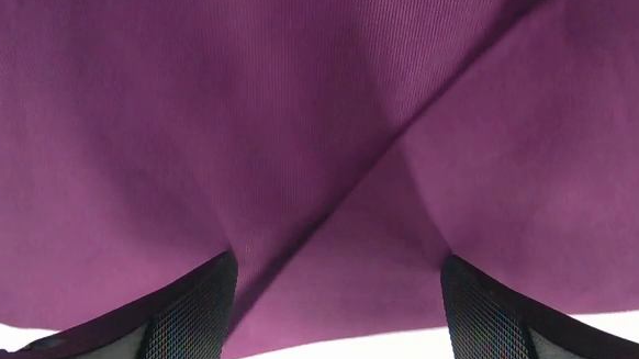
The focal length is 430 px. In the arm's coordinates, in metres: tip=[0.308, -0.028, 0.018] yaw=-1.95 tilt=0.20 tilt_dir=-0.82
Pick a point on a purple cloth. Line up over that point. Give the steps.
Purple cloth: pixel (342, 111)
Where the gripper would land: (336, 249)
Error right in the image ≈ 0.002 m
Error up in the image ≈ 0.055 m
Image right, in the arm's axes = (cos(yaw), sin(yaw)) = (cos(-1.95), sin(-1.95)) = (-0.370, -0.929)
Image up, in the arm's axes = (-sin(yaw), cos(yaw)) = (0.929, -0.370)
Move = error right × image right + error up × image up = 0.002 × (-0.370, -0.929) + 0.055 × (0.929, -0.370) = (0.050, -0.022) m
Goal = tip + move = (0.308, -0.028) + (0.050, -0.022) = (0.358, -0.050) m
Length of the move = √(0.050² + (-0.022)²) = 0.055 m
Lined up before moving (within 0.02 m)? 0.055 ≥ 0.02, so no
